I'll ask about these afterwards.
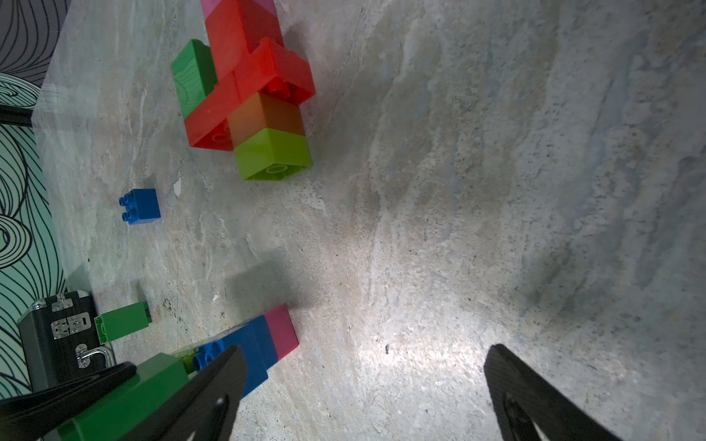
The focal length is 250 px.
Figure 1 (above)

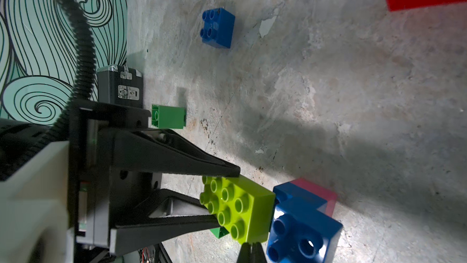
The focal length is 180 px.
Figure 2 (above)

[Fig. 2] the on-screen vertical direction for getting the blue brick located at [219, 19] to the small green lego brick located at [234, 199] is down
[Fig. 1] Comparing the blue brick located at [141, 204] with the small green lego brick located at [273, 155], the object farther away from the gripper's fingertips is the blue brick.
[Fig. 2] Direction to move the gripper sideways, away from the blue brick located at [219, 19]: right.
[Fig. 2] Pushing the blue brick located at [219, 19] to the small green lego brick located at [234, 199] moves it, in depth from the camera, closer
